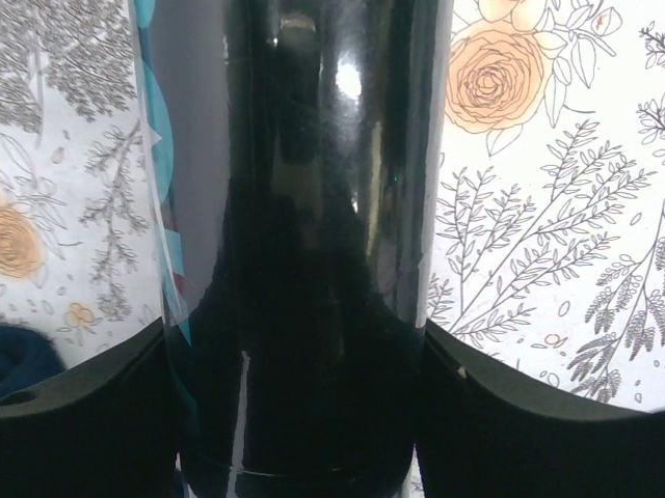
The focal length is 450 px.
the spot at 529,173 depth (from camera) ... 18.5 centimeters
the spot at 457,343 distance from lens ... 10.8 centimeters
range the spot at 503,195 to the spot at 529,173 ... 1.3 centimeters
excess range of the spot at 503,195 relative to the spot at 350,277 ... 10.4 centimeters
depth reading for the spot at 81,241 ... 21.2 centimeters
